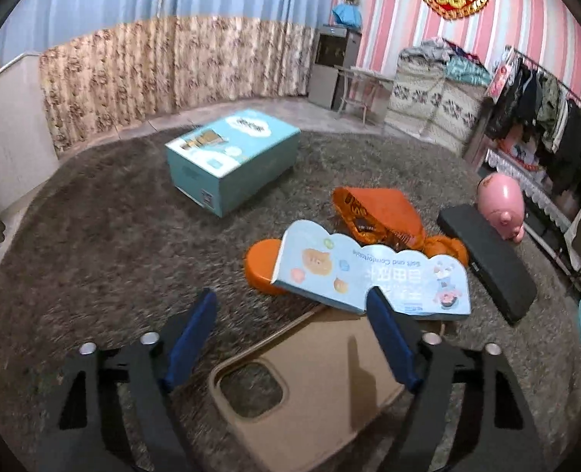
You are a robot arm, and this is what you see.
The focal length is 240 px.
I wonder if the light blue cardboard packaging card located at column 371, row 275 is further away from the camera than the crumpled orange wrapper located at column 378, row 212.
Nope.
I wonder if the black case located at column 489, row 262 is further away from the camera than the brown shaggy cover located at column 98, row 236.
Yep.
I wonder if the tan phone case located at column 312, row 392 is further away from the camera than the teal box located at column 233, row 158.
Nope.
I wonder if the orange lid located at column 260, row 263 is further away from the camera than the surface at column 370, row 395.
Yep.
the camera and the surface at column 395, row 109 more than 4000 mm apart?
Nope.
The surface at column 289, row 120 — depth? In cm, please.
185.7
